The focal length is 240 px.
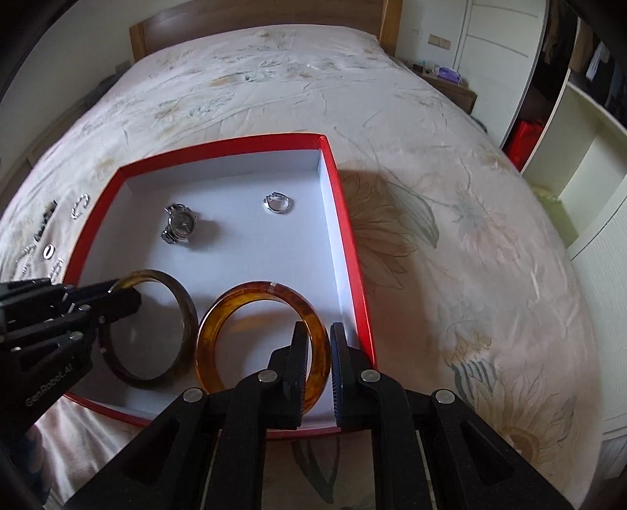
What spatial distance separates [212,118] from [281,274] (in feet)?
0.88

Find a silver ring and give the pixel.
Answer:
(277,203)

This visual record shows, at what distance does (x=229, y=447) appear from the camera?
0.147 feet

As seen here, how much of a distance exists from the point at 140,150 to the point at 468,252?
0.39 meters

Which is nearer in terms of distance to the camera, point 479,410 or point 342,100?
point 479,410

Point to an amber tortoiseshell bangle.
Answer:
[220, 314]

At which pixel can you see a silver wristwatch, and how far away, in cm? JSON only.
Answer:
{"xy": [178, 228], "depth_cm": 16.1}

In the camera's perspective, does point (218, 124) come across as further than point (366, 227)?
Yes

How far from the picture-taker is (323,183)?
19.1cm

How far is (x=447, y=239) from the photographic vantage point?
0.17 m

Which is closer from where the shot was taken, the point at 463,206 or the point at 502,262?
the point at 502,262

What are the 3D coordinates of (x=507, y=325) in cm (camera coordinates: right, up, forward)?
(13.0, -4.0, 12.6)

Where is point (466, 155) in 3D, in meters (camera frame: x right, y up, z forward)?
(0.177, 0.135, 0.228)

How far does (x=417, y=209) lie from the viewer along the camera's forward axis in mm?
181

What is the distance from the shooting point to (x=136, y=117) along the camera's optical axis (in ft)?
1.03

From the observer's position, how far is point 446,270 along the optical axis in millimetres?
151

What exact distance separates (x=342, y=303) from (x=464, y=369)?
0.09 meters

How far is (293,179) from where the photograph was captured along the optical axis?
0.654 ft

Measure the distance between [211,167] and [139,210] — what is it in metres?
0.08

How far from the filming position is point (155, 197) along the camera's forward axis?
183 millimetres
